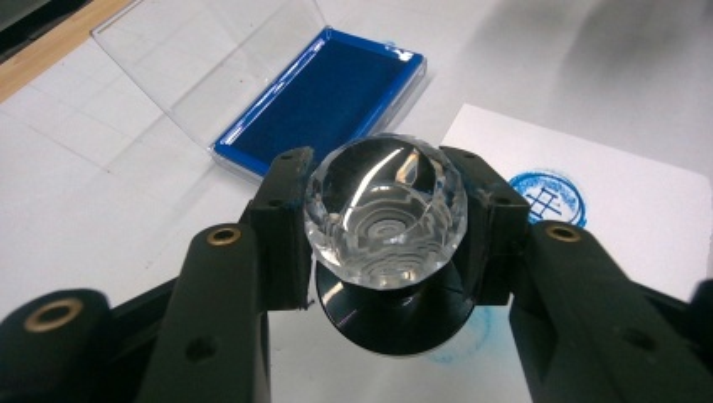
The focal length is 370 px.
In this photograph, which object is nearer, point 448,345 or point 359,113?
point 448,345

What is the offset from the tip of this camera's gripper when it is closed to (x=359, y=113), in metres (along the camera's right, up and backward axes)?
(-0.004, 0.052, -0.126)

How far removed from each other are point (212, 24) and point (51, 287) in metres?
0.248

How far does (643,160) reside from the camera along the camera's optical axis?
209 mm

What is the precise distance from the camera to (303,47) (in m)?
0.298

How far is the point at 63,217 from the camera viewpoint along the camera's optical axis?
9.31 inches

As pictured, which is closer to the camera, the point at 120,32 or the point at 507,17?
the point at 120,32

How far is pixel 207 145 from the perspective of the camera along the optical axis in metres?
0.254

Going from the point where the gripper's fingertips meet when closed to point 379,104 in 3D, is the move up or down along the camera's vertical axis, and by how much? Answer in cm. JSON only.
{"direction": "up", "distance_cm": 5.8}

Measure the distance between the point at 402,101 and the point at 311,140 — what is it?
7.0 centimetres

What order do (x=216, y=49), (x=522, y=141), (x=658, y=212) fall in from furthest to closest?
(x=216, y=49) → (x=522, y=141) → (x=658, y=212)

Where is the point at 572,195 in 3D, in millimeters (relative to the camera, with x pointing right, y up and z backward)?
(120, 4, -203)

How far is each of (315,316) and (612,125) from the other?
0.695 feet

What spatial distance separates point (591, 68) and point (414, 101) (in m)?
0.124

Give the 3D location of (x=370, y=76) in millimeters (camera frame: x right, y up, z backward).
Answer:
(9, 86, -250)

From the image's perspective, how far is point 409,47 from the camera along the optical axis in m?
0.283

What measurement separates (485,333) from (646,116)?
0.570 ft

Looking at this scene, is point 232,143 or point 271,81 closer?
point 232,143

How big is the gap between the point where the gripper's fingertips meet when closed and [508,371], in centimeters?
11.6

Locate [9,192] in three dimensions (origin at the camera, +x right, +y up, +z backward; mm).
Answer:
(-243, 7, -254)

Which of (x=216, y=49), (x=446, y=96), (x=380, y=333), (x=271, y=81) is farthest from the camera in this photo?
(x=216, y=49)

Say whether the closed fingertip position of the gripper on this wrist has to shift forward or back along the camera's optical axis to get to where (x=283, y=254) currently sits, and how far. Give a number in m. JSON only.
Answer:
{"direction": "back", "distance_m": 0.027}

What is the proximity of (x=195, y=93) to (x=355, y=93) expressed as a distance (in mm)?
132

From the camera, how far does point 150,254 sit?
215mm

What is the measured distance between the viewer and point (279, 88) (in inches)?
9.93

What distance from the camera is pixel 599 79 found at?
244 mm

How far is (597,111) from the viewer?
0.757ft
